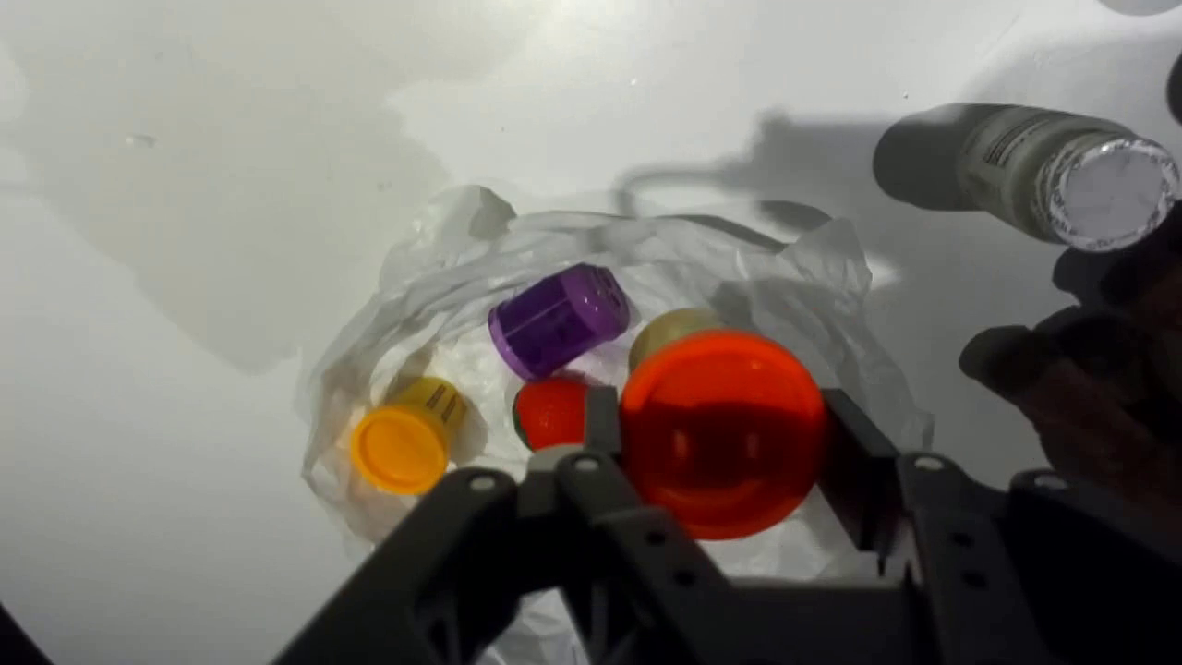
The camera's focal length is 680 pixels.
At full length, the purple cup measures close to sixty-seven millimetres.
The estimated width of the purple cup is forty millimetres.
Along the camera's viewing axis, the purple cup is three hundred twenty-three millimetres out.
